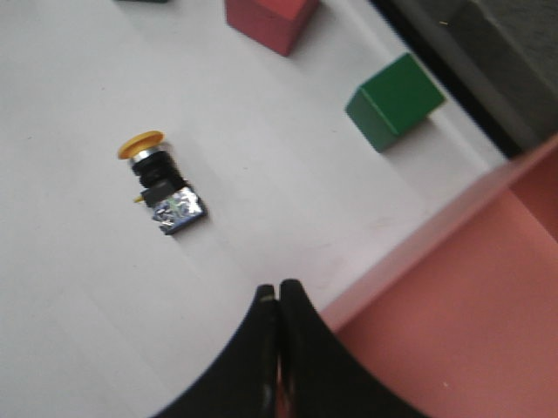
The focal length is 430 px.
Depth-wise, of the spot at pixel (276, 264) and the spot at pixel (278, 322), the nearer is the spot at pixel (278, 322).
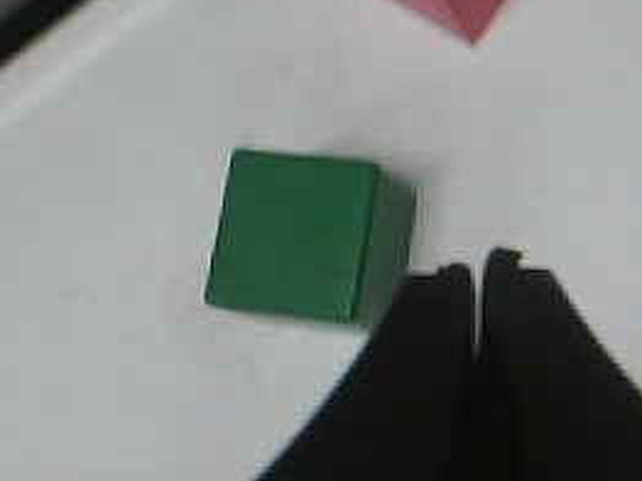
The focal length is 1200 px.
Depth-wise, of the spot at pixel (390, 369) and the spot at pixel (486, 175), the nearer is the spot at pixel (390, 369).
